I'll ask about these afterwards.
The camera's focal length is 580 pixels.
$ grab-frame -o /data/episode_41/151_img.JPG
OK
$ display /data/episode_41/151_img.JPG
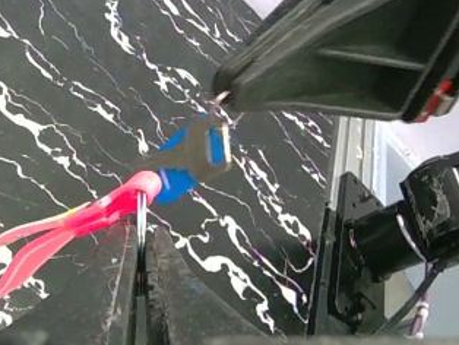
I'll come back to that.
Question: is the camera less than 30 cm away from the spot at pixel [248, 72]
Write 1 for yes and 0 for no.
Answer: 1

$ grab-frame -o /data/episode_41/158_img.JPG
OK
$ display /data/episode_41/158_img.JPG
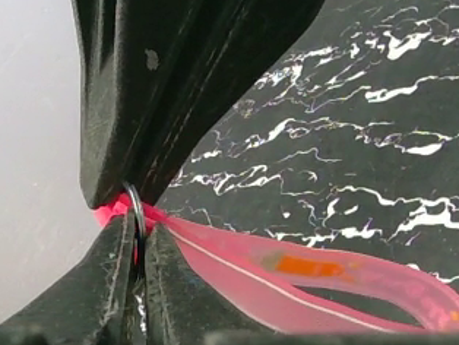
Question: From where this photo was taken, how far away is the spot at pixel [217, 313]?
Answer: From the lens, the spot at pixel [217, 313] is about 8.7 cm away.

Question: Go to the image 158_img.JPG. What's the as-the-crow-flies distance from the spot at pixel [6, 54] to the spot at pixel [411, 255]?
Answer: The spot at pixel [6, 54] and the spot at pixel [411, 255] sit about 49.8 cm from each other.

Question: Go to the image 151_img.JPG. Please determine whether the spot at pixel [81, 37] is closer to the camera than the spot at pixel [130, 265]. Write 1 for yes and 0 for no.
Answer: 0

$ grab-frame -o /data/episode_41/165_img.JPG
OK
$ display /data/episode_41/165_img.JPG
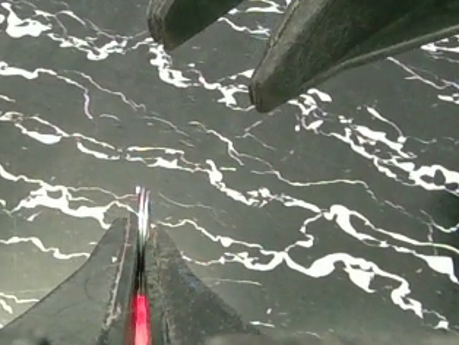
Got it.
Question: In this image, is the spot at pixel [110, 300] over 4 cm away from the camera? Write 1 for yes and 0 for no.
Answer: 1

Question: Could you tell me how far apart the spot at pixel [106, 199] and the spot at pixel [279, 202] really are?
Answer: A string stretched from the spot at pixel [106, 199] to the spot at pixel [279, 202] would measure 13.2 cm.

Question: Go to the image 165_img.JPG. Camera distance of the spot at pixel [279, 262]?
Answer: The depth at the spot at pixel [279, 262] is 41.8 cm.

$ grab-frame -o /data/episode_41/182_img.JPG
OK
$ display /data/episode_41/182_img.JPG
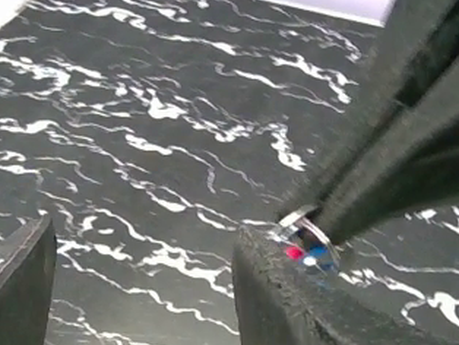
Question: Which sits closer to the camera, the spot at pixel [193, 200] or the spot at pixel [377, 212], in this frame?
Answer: In this photo, of the spot at pixel [193, 200] and the spot at pixel [377, 212], the one closer to the camera is the spot at pixel [377, 212].

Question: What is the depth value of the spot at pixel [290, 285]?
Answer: The spot at pixel [290, 285] lies at roughly 10.1 cm from the camera.

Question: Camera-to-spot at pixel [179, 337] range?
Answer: The spot at pixel [179, 337] sits 44.5 cm from the camera.

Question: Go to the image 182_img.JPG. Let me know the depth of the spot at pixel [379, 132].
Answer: In camera coordinates, the spot at pixel [379, 132] has a depth of 16.3 cm.

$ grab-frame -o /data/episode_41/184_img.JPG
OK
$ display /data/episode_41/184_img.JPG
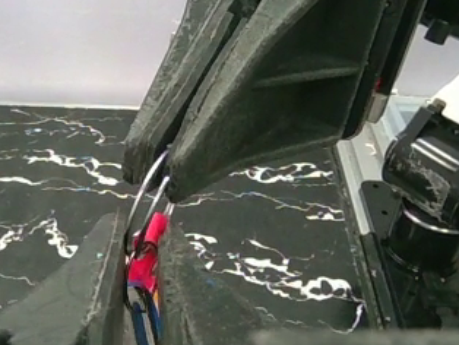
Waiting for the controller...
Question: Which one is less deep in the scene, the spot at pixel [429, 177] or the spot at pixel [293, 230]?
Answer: Of the spot at pixel [429, 177] and the spot at pixel [293, 230], the lower depth value goes to the spot at pixel [429, 177].

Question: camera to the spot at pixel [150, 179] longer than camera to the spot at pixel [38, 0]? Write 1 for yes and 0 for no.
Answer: 0

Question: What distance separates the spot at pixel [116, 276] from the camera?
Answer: Relative to the camera, the spot at pixel [116, 276] sits at a depth of 12.1 cm.

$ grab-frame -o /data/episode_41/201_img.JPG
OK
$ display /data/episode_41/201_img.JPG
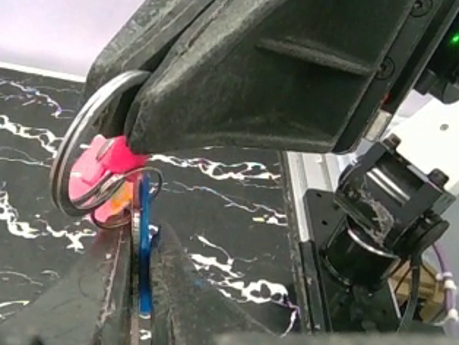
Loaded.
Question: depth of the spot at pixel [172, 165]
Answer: Relative to the camera, the spot at pixel [172, 165] sits at a depth of 62.8 cm.

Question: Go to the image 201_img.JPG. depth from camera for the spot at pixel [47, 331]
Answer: The spot at pixel [47, 331] sits 7.4 cm from the camera.

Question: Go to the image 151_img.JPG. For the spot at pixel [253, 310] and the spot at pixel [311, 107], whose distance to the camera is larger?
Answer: Depth comparison of the spot at pixel [253, 310] and the spot at pixel [311, 107]: the farther is the spot at pixel [253, 310].

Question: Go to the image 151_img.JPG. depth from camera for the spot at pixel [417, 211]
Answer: Along the camera's viewing axis, the spot at pixel [417, 211] is 53.9 cm out.

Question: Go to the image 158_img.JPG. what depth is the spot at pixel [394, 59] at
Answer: The depth at the spot at pixel [394, 59] is 50.1 cm.

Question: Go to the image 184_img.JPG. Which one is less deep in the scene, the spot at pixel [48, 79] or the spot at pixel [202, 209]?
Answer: Between the spot at pixel [48, 79] and the spot at pixel [202, 209], the one closer to the camera is the spot at pixel [202, 209].

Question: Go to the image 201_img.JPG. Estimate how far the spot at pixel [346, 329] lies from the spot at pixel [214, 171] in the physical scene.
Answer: Taking depth into account, the spot at pixel [214, 171] and the spot at pixel [346, 329] are 21.6 cm apart.

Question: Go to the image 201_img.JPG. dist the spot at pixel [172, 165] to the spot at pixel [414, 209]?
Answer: The spot at pixel [172, 165] and the spot at pixel [414, 209] are 26.0 cm apart.

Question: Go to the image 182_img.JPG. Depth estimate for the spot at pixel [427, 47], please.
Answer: The spot at pixel [427, 47] lies at roughly 15.8 cm from the camera.

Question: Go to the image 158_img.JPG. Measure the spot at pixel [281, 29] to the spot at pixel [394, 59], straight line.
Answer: The vector from the spot at pixel [281, 29] to the spot at pixel [394, 59] has a length of 38.3 cm.

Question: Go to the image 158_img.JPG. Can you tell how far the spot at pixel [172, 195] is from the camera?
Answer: From the lens, the spot at pixel [172, 195] is about 66.8 cm away.

